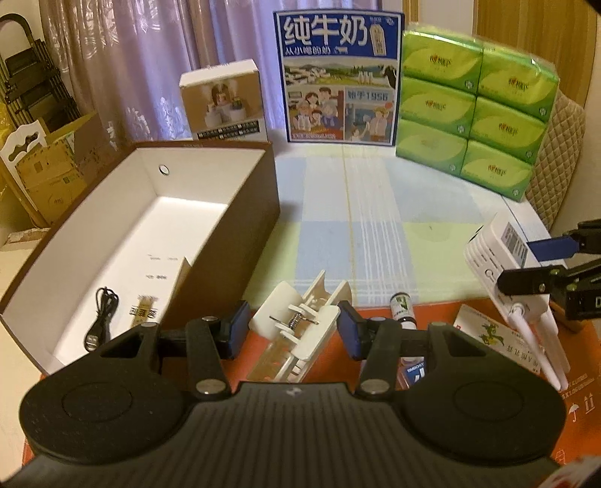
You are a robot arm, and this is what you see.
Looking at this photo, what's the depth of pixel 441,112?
Around 15.2 in.
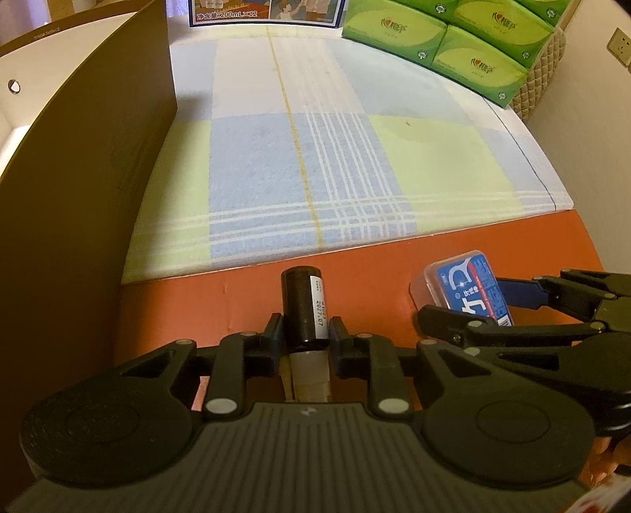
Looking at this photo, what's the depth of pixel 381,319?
Around 7.1 in.
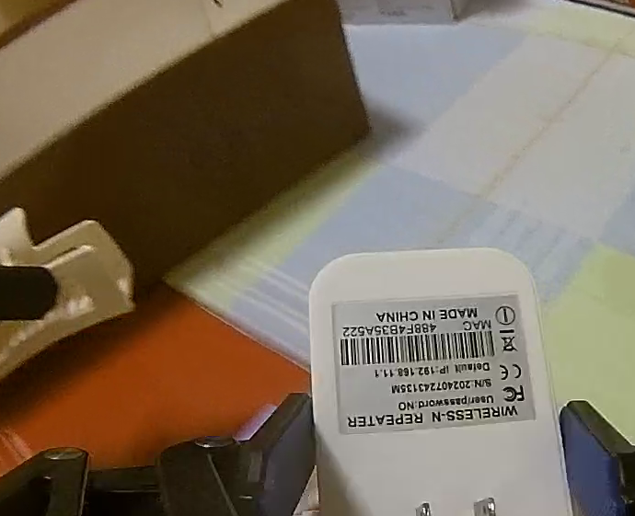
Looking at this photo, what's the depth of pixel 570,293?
Around 12.6 in.
